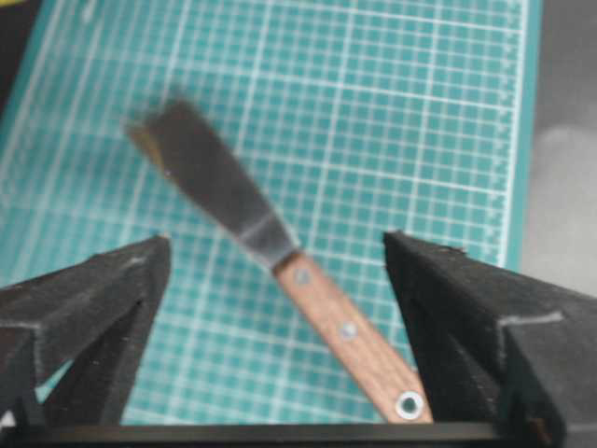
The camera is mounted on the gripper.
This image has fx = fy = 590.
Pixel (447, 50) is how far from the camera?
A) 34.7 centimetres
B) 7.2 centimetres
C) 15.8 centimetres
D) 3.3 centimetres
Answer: A) 34.7 centimetres
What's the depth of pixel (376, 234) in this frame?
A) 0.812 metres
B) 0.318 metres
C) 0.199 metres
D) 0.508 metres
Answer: B) 0.318 metres
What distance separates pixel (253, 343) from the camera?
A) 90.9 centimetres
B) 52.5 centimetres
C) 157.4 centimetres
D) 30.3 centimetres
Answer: D) 30.3 centimetres
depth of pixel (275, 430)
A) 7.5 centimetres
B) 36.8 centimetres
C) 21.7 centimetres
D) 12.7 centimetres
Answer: A) 7.5 centimetres
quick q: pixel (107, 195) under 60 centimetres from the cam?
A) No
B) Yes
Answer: B) Yes
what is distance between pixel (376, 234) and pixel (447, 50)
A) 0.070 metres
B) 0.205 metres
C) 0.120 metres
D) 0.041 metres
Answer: C) 0.120 metres
